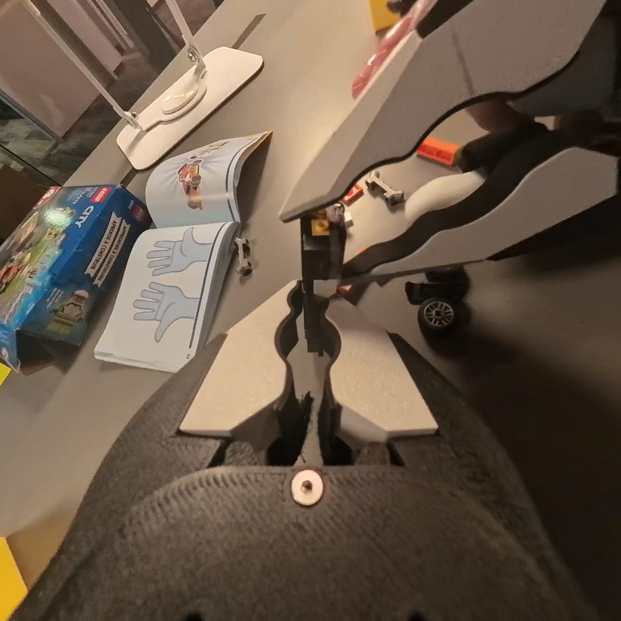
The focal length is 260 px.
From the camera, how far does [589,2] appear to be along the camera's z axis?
0.200 feet

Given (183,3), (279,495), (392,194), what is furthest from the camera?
(183,3)

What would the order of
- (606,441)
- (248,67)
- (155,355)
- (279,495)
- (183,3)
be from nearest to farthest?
(279,495) → (606,441) → (155,355) → (248,67) → (183,3)

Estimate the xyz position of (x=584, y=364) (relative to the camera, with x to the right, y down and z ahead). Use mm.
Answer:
(126, 25, 120)

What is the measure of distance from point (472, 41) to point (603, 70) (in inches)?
1.92

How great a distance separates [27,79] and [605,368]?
430.3 centimetres

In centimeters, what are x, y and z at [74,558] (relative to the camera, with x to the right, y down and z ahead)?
(-4.0, 4.2, 4.5)

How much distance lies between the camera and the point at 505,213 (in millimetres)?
92

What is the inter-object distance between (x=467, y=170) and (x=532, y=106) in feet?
0.088

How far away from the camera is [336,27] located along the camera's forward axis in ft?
1.053

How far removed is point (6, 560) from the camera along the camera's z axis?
0.174 meters

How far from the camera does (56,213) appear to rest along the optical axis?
0.270 m

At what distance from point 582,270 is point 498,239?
0.258 feet

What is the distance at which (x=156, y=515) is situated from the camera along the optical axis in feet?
0.152

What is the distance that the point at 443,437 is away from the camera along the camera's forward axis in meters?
0.063

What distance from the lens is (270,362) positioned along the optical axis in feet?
0.274

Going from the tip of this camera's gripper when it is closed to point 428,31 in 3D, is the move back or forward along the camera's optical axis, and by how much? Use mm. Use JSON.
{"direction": "back", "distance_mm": 87}

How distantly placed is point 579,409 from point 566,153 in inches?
4.16

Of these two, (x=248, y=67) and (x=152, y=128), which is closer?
(x=248, y=67)

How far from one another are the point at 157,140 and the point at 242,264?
11.64 inches

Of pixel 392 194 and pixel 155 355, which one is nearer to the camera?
pixel 392 194

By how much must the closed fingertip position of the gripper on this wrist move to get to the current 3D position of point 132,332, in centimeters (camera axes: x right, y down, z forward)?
(-14.9, 3.4, 6.7)

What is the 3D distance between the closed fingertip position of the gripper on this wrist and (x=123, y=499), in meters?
0.119

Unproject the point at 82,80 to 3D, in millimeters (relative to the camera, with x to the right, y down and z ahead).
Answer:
(-2444, -2464, 2794)

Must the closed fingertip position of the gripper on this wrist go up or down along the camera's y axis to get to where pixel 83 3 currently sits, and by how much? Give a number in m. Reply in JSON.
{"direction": "up", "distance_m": 3.361}

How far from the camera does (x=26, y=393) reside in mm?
245
